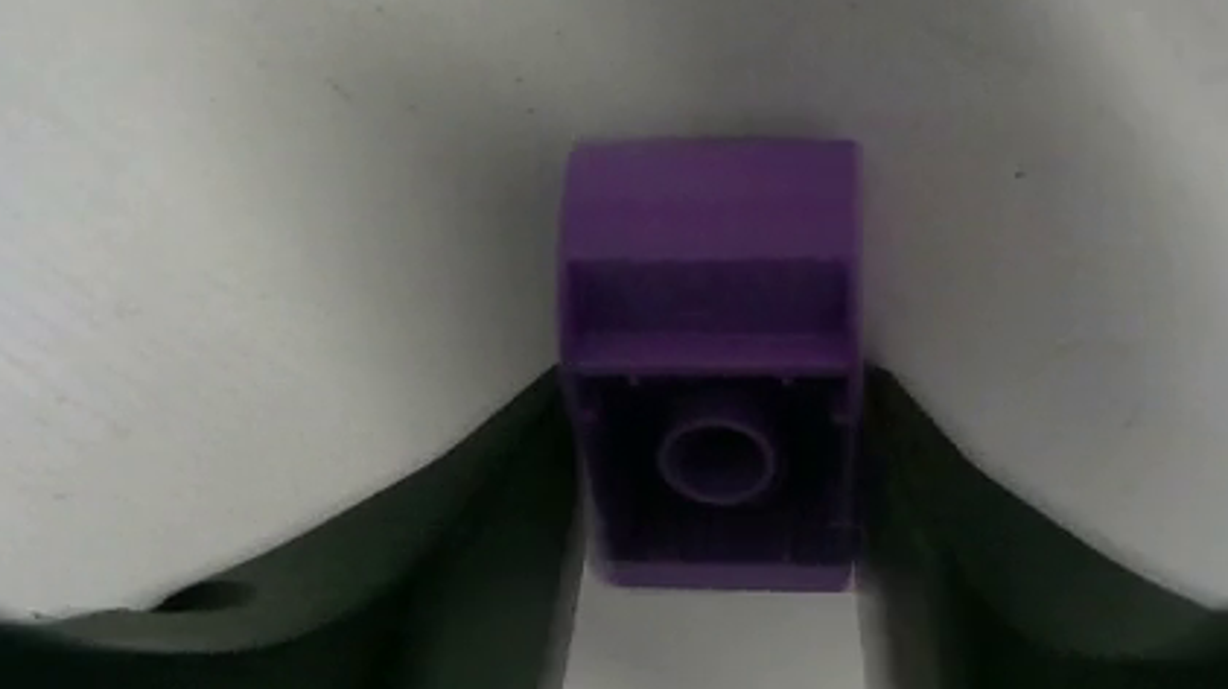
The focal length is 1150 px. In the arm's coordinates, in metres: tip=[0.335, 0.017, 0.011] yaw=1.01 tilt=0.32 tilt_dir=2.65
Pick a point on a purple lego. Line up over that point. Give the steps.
Purple lego: at (707, 290)
Going straight down, the gripper lands at: (722, 389)
Offset right in the picture ≈ 0.000 m
Offset up in the picture ≈ 0.030 m
Picture right, in the arm's axes = (cos(yaw), sin(yaw)) = (cos(1.01), sin(1.01)) = (0.532, 0.847)
Picture up, in the arm's axes = (-sin(yaw), cos(yaw)) = (-0.847, 0.532)
Move = offset right × picture right + offset up × picture up = 0.000 × (0.532, 0.847) + 0.030 × (-0.847, 0.532) = (-0.025, 0.016) m
New position = tip + move = (0.335, 0.017) + (-0.025, 0.016) = (0.310, 0.033) m
Length of the move = √((-0.025)² + 0.016²) = 0.030 m
Lined up before the move (within 0.02 m)? 0.030 ≥ 0.02, so no
